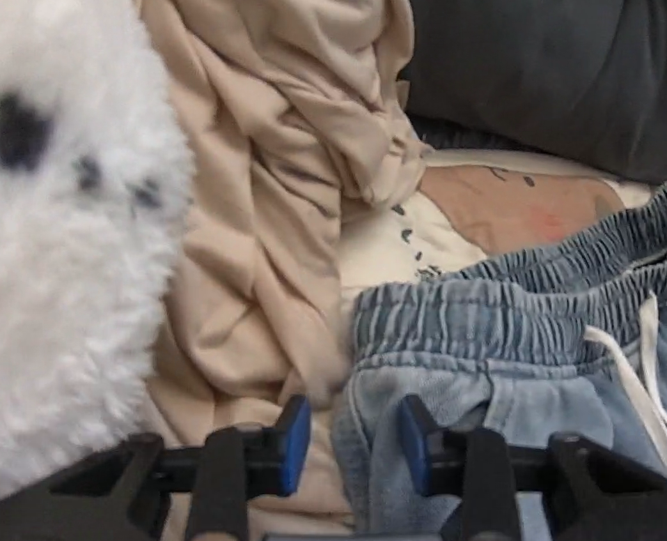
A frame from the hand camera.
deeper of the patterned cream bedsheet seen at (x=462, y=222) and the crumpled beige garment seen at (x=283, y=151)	patterned cream bedsheet
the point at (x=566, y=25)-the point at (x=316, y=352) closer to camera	point at (x=316, y=352)
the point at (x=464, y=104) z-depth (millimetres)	304
